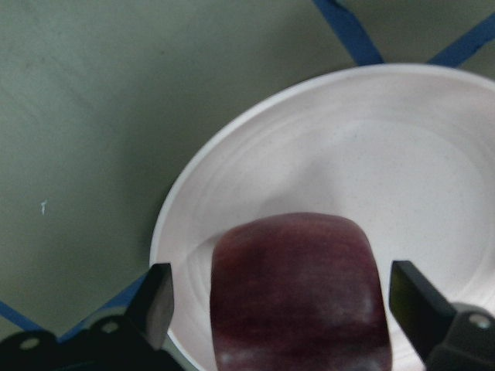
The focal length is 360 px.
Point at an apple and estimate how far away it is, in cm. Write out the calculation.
Pixel: (296, 301)
Edge pixels: (210, 291), (380, 291)
Size in pixels = 380 - 210 = 170 px
Actual size: about 5.9 cm
Distance = focal length * actual size / size in pixels = 360 * 5.9 / 170 = 12.5 cm
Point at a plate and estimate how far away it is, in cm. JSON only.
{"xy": [385, 146], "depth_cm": 16.3}
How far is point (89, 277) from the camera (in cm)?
19.9
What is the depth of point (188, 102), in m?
0.157
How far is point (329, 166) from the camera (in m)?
0.167
